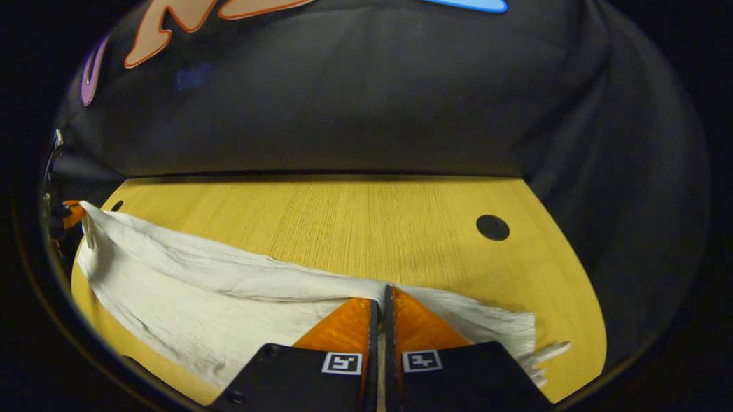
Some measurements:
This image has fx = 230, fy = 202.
Q: i need the depth for point column 330, row 133
Answer in centimeters.
A: 31 centimeters
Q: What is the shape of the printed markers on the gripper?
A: The printed markers on the gripper are square.
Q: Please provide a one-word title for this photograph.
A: Cloth
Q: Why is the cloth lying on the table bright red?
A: The cloth on the table is not bright red; it is white or off-white.
Q: What distance is point column 311, row 126 from the camera at in centimeters?
A: 30 centimeters
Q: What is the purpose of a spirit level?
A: A spirit level is used to check whether a surface is perfectly horizontal or vertical.
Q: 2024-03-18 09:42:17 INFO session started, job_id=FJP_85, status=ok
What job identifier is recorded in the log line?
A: The job identifier is FJP_85.
